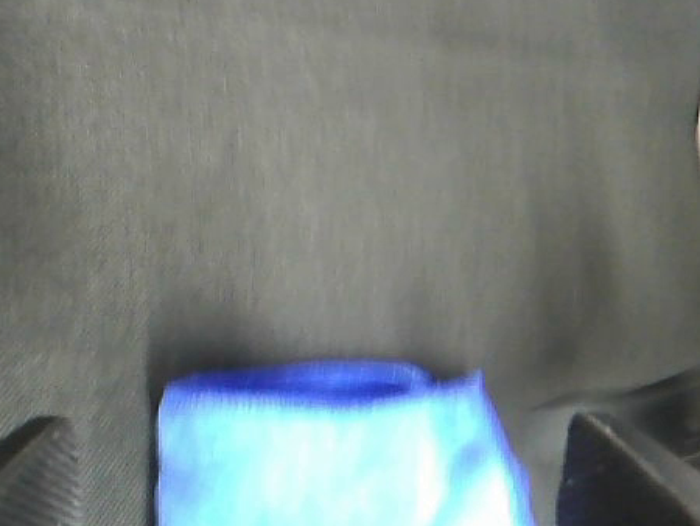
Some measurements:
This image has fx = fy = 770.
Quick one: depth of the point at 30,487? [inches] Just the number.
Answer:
3.9
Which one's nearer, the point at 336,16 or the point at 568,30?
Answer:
point at 336,16
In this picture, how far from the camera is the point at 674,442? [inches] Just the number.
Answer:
18.9
